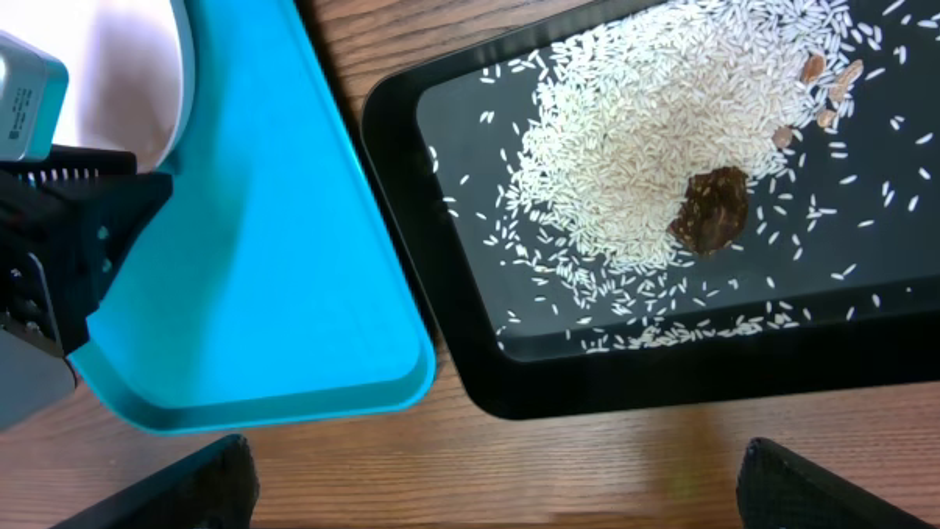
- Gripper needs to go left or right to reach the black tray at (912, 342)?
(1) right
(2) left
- 1
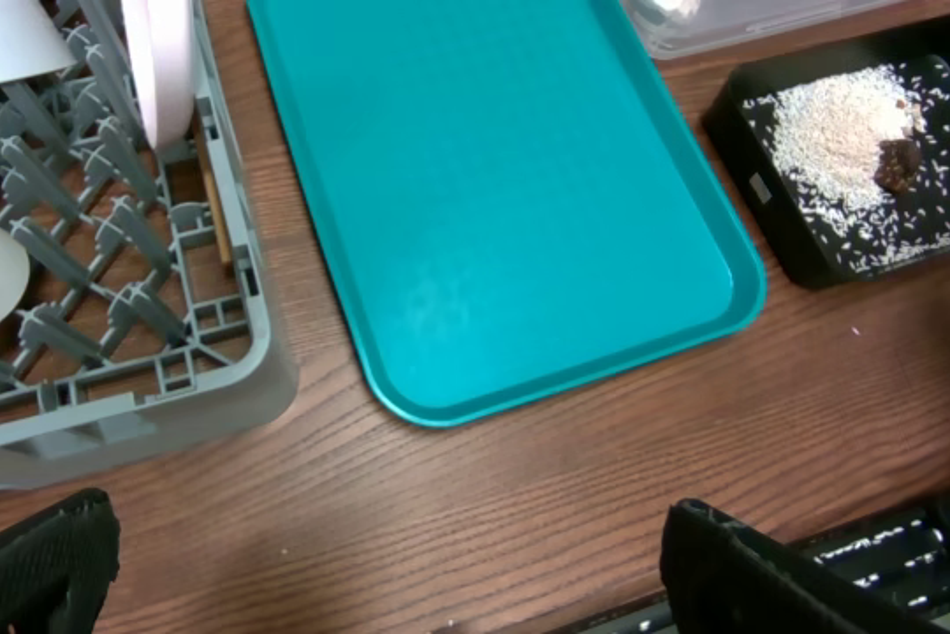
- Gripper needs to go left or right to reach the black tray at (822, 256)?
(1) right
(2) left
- 1
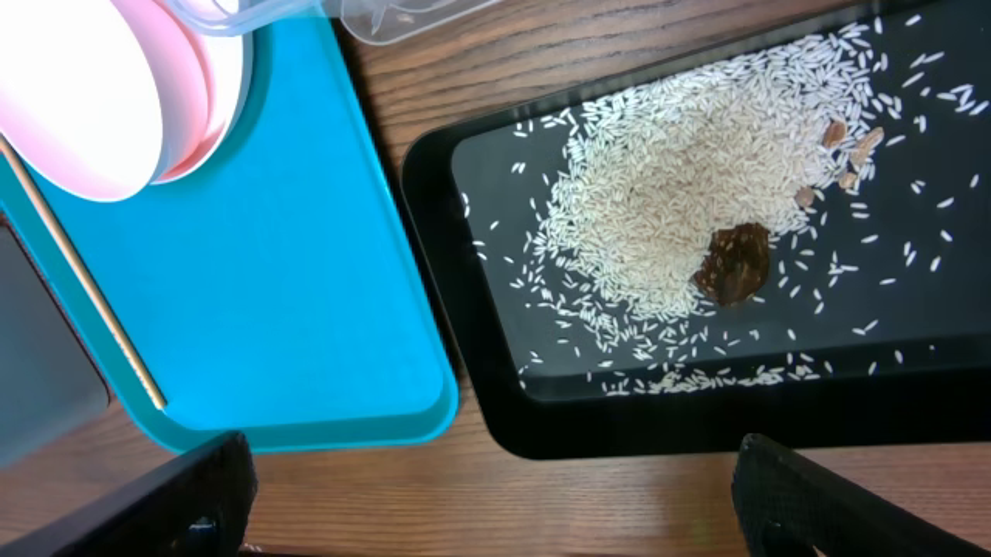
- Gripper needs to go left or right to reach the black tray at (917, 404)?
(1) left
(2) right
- 2
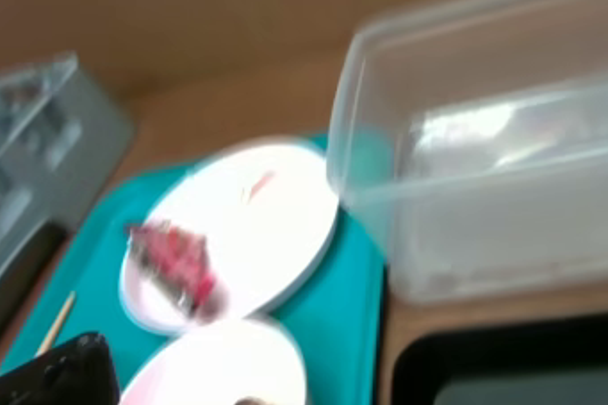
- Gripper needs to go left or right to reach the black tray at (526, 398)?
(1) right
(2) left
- 1
